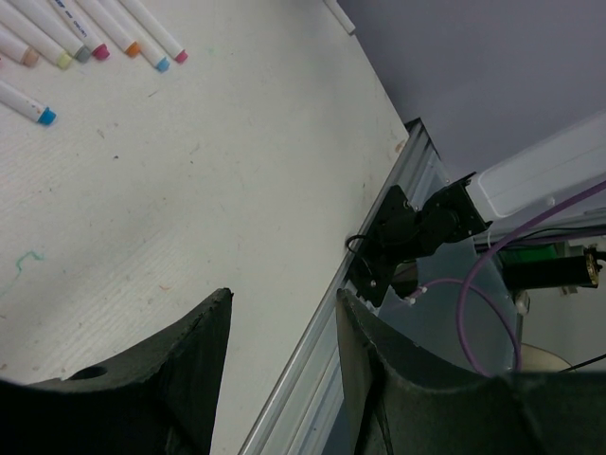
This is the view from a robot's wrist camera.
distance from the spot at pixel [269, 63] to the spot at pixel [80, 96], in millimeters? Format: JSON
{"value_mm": 226}
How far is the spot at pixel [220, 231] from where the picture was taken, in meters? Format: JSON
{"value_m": 0.347}
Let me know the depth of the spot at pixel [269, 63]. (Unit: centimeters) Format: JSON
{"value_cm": 43.9}
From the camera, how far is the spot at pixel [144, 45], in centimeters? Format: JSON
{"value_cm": 31.8}
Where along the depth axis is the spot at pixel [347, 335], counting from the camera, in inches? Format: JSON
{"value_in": 4.2}
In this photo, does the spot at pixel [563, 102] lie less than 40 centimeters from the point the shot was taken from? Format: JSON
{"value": false}
